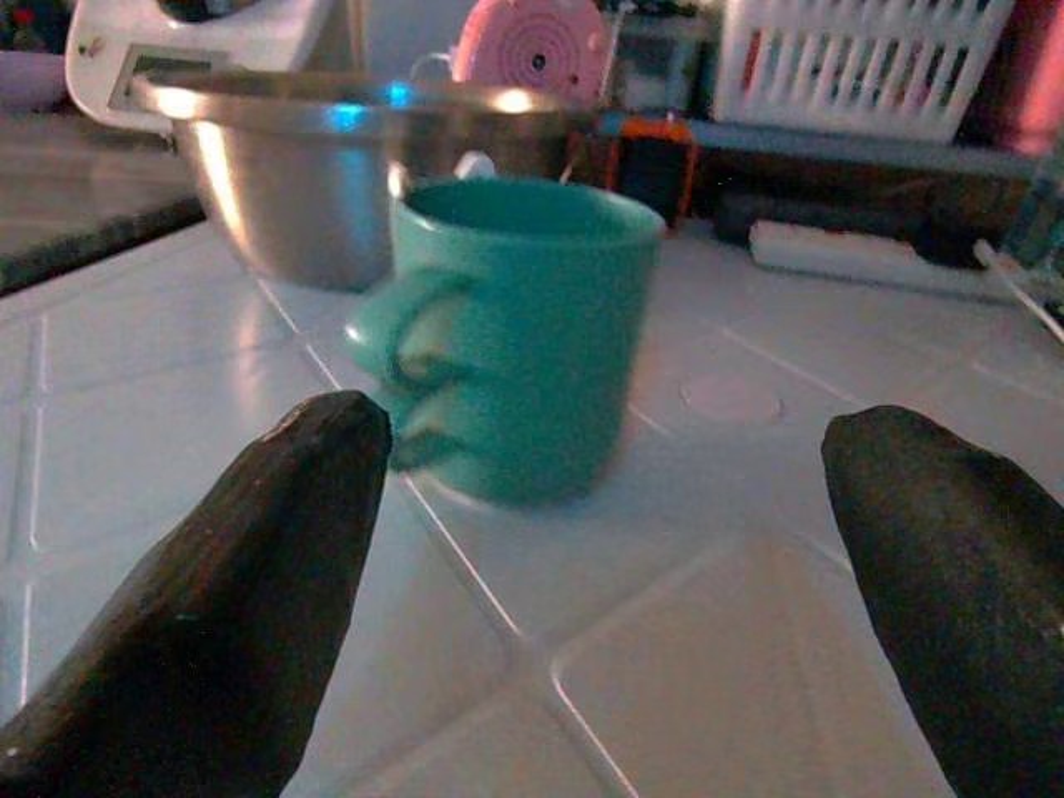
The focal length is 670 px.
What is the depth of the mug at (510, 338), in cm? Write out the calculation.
True size: about 7.9 cm
Edges: (358, 306), (632, 364)
Size in pixels = sqrt((632 - 358)^2 + (364 - 306)^2) = 280 px
Depth = focal length * true size / size in pixels = 670 * 7.9 / 280 = 18.9 cm
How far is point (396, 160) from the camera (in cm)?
32.8
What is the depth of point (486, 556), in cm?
19.5
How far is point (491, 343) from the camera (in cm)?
17.6
